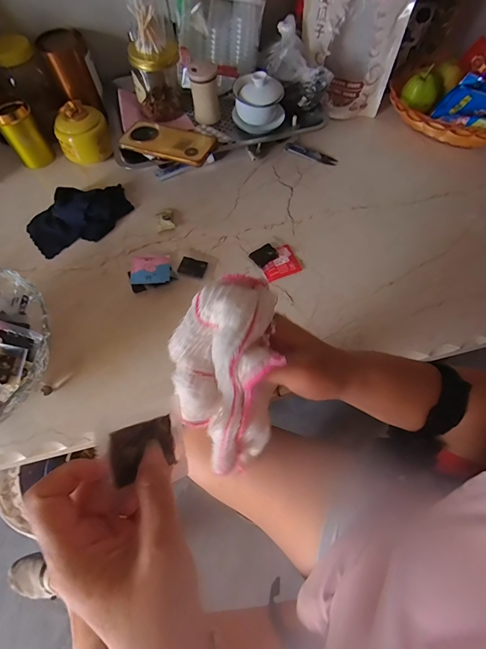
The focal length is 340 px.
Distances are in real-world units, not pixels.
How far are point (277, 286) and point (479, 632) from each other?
0.428m

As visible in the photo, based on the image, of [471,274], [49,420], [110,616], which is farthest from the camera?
[471,274]

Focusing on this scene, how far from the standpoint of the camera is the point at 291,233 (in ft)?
1.912

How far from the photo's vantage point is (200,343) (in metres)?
0.236

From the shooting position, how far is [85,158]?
25.90 inches

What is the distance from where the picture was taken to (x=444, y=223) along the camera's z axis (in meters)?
0.594

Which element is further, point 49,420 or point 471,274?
point 471,274

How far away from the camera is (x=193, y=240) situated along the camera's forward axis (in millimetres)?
585

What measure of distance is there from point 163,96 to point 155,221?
258 millimetres

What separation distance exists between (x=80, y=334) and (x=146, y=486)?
0.370 metres

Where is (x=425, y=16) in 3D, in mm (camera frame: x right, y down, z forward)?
(356, -601, 665)

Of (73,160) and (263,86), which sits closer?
(263,86)

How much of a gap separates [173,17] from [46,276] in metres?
0.541

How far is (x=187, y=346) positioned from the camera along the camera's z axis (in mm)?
233

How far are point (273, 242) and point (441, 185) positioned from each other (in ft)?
1.109

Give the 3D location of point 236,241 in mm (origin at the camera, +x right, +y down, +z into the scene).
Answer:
(-12, -142, 578)

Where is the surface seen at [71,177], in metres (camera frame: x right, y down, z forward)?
(-0.330, -0.283, 0.655)

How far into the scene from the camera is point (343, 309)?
52.0 centimetres

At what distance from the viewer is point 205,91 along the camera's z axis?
60.5 cm

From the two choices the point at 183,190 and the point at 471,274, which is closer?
the point at 471,274

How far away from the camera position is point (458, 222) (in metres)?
0.593

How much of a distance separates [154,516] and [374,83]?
2.702 feet

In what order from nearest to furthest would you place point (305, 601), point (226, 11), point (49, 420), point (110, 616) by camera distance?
point (110, 616) → point (305, 601) → point (49, 420) → point (226, 11)
